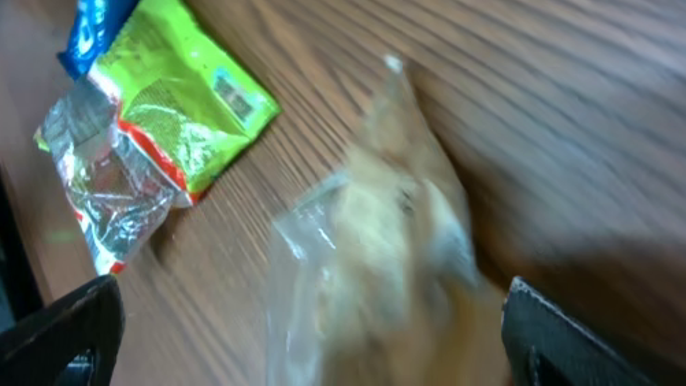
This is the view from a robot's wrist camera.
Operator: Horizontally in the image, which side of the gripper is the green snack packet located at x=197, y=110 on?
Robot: left
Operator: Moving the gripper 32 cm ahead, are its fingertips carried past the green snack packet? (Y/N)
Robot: Y
